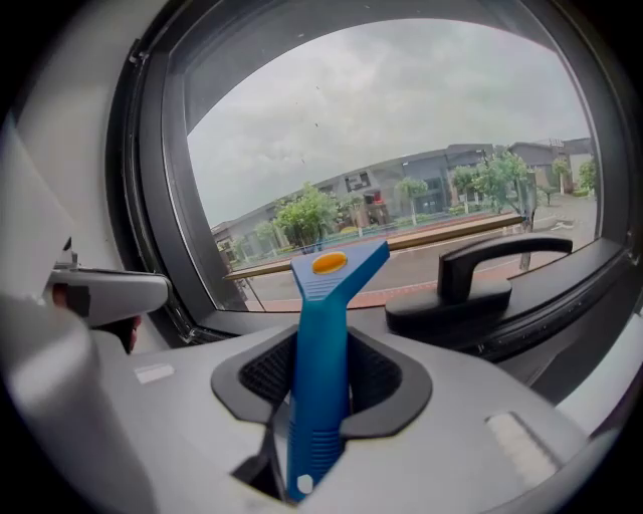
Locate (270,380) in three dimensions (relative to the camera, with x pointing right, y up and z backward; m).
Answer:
(-0.027, -0.064, -0.061)

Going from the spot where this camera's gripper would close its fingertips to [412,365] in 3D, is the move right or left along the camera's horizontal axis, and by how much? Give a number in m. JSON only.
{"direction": "right", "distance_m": 0.042}

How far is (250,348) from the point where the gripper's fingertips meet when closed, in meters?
0.056

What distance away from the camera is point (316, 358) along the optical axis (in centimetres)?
7.4

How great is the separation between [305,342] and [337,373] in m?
0.025

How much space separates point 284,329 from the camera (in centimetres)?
8.9

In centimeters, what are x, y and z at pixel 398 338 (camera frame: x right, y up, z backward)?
(3.9, -4.6, -7.0)

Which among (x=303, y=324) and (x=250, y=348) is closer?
(x=250, y=348)

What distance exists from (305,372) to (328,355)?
0.016 meters

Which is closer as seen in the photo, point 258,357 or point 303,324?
point 258,357

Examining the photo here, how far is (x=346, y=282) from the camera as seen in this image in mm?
101

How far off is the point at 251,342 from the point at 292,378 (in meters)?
0.034

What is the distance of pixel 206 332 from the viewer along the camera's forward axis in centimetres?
20.1

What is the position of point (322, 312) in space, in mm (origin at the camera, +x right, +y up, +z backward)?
(-2, -36, -88)

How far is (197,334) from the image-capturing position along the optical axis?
0.199 meters

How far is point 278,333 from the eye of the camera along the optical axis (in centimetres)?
8.2

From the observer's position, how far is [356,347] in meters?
0.078

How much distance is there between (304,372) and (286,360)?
13 mm

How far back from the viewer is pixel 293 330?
0.088 m

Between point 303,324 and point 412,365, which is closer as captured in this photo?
point 412,365

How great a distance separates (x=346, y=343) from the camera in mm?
83

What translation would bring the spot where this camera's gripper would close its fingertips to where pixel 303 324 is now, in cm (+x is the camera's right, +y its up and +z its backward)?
(-0.6, 0.9, 1.9)

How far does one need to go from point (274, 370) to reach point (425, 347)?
2.93 inches

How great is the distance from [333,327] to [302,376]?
33mm
